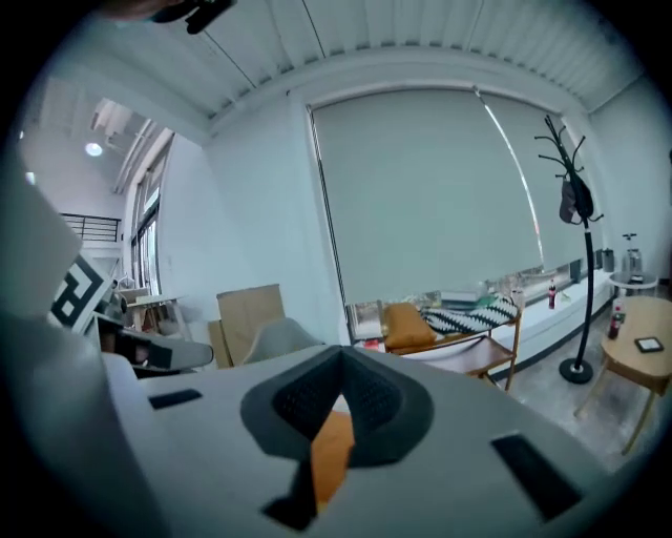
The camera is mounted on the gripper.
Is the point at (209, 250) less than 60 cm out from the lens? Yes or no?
No
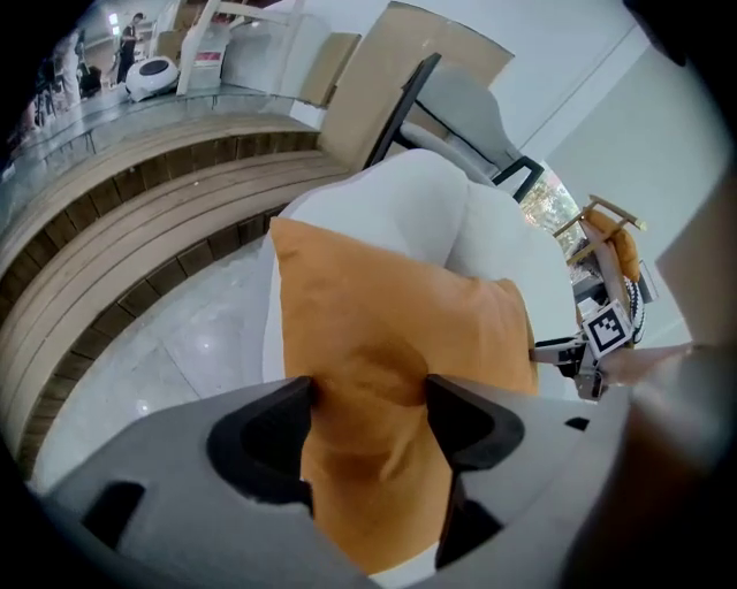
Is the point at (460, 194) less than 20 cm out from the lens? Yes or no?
No
